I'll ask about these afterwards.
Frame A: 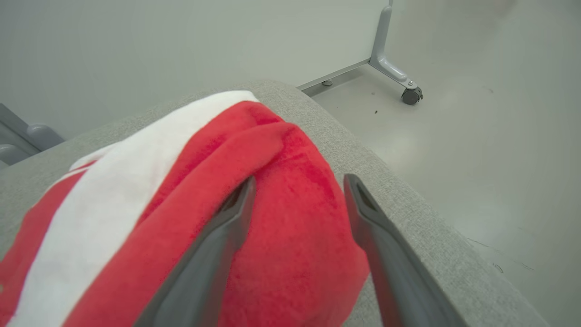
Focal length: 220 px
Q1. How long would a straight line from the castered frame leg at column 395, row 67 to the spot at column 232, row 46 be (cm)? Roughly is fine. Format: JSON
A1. {"value_cm": 52}

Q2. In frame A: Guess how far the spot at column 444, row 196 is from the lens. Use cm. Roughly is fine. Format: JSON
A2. {"value_cm": 52}

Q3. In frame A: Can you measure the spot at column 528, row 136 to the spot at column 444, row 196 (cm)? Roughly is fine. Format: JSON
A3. {"value_cm": 39}

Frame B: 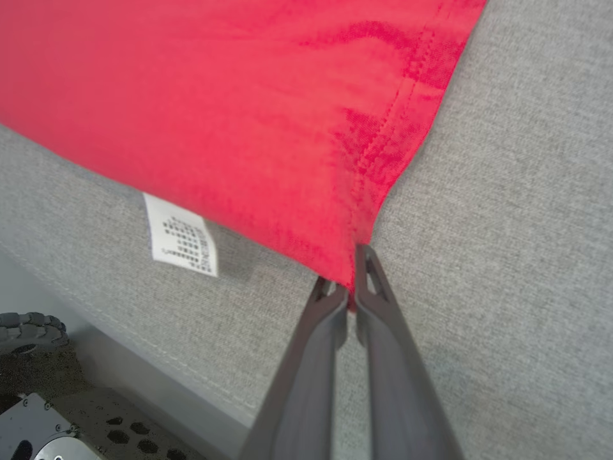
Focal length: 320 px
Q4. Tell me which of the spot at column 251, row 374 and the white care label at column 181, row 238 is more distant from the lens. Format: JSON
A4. {"value": "spot at column 251, row 374"}

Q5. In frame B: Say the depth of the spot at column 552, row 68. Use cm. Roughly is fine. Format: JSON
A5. {"value_cm": 11}

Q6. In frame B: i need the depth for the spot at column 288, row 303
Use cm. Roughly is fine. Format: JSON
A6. {"value_cm": 13}

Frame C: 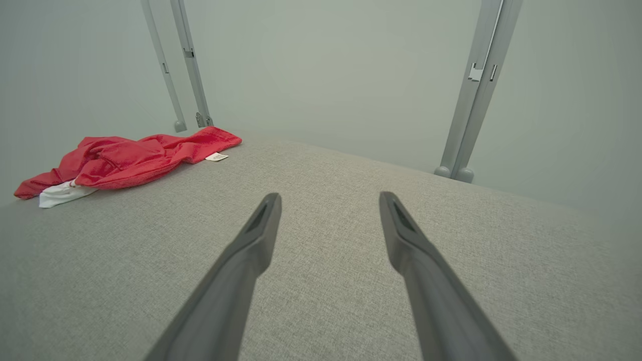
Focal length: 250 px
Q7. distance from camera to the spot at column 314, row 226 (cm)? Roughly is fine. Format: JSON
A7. {"value_cm": 28}

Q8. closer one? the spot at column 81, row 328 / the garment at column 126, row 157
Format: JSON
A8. {"value": "spot at column 81, row 328"}

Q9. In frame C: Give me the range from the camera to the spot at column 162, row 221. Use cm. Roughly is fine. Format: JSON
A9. {"value_cm": 29}

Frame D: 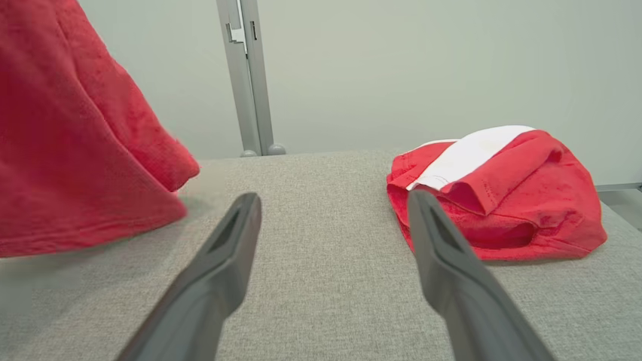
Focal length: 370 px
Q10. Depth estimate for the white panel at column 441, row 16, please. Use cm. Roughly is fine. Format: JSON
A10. {"value_cm": 69}

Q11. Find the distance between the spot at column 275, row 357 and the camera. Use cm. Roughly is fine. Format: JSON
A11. {"value_cm": 23}

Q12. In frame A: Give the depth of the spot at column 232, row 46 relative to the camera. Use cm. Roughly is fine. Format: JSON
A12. {"value_cm": 50}

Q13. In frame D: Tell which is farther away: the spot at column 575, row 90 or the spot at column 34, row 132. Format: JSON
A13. {"value": "spot at column 575, row 90"}

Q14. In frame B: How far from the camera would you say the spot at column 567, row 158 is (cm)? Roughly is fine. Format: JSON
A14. {"value_cm": 10}

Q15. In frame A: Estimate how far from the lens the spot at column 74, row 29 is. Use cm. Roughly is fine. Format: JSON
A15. {"value_cm": 35}

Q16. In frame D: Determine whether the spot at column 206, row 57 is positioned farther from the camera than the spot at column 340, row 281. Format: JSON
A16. {"value": true}

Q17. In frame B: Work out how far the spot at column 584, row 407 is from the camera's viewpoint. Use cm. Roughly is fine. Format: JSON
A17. {"value_cm": 9}

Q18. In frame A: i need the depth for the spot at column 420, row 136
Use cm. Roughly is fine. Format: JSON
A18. {"value_cm": 65}

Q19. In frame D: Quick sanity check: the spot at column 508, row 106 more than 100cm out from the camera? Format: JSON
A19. {"value": false}

